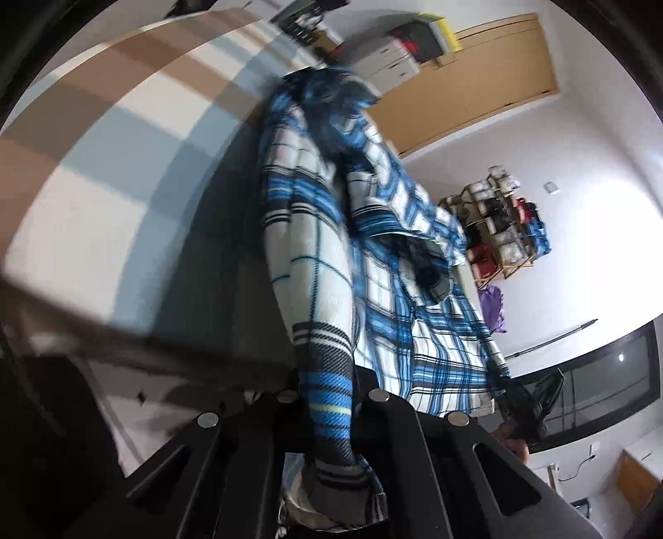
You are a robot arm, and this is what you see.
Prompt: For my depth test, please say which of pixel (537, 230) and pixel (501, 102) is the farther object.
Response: Pixel (501, 102)

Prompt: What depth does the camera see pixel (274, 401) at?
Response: 0.083 meters

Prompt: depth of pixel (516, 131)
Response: 1.457 meters

